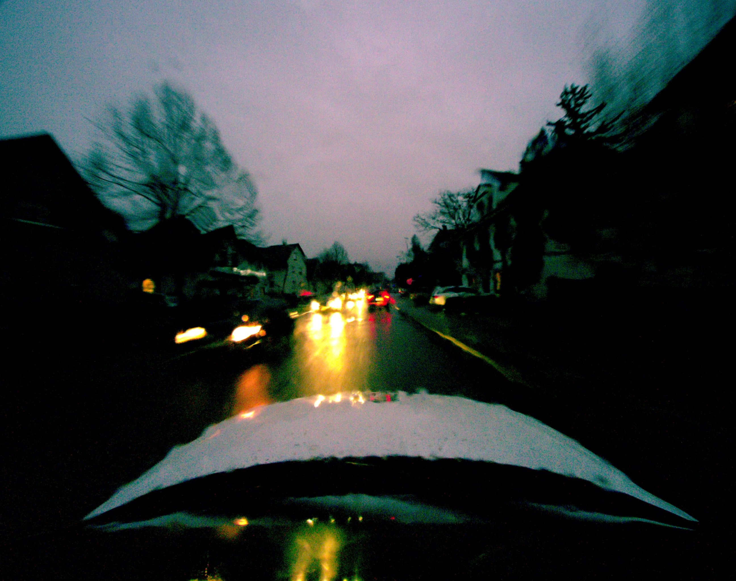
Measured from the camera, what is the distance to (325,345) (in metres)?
7.81

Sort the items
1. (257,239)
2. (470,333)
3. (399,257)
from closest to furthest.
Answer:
(470,333), (257,239), (399,257)

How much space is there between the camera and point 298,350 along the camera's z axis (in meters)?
7.22

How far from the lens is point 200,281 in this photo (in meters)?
25.1

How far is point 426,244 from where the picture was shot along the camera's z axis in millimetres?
35389

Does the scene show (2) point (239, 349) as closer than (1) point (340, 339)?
Yes

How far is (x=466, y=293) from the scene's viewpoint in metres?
18.1

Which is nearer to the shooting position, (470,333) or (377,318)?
(470,333)

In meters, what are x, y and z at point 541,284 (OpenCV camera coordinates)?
(9.82, -0.24, 16.08)

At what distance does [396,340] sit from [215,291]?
2361cm

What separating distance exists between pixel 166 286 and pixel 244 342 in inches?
987

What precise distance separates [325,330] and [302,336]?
4.29 ft

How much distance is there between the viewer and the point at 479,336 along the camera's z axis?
7.84 meters

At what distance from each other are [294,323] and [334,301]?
455 inches

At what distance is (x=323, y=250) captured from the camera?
158 feet

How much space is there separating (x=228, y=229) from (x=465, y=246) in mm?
20934

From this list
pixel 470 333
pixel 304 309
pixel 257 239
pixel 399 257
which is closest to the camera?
pixel 470 333

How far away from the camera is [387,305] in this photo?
2113 cm

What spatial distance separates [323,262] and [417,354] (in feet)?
143

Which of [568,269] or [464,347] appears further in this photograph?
[568,269]

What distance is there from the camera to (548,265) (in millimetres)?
16107

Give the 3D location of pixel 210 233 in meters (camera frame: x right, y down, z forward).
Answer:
(-7.27, -2.46, 12.34)

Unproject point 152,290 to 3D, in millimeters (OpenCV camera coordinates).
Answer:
(-20944, 197, 26188)
